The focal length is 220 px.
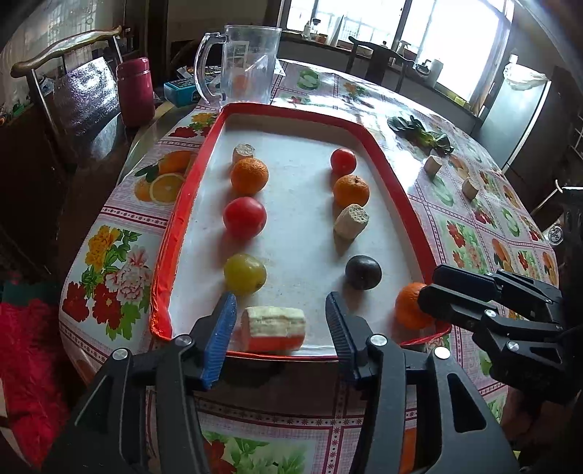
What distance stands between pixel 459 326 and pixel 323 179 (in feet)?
0.635

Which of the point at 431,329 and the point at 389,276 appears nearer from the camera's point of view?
the point at 431,329

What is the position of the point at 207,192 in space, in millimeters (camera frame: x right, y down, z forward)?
(-67, -43, 197)

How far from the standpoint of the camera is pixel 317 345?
13.5cm

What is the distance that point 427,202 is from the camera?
0.258m

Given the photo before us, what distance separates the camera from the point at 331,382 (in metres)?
0.122

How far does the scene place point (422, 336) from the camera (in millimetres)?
143

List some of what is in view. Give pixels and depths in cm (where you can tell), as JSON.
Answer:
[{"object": "clear plastic pitcher", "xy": [248, 66]}, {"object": "maroon flask", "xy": [135, 91], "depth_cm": 27.1}, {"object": "yellow-green fruit", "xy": [244, 274], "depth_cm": 13.3}, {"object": "chair", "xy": [73, 84]}, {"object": "red-rimmed tray", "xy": [378, 159], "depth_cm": 25.7}, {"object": "orange-red skin", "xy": [273, 330], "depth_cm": 11.4}]

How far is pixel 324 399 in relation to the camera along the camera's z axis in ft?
0.376

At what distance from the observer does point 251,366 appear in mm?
122

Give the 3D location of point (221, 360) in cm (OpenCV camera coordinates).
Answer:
(-2.4, 4.9, 8.0)

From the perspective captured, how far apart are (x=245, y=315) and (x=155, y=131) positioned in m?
0.296

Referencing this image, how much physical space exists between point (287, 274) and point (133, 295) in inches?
4.55

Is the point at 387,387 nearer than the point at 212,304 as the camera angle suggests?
Yes

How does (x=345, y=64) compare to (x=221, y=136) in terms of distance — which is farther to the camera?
(x=345, y=64)

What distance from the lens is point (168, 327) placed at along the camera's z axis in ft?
0.366

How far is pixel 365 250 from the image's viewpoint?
0.617 feet

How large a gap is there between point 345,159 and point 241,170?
0.379ft
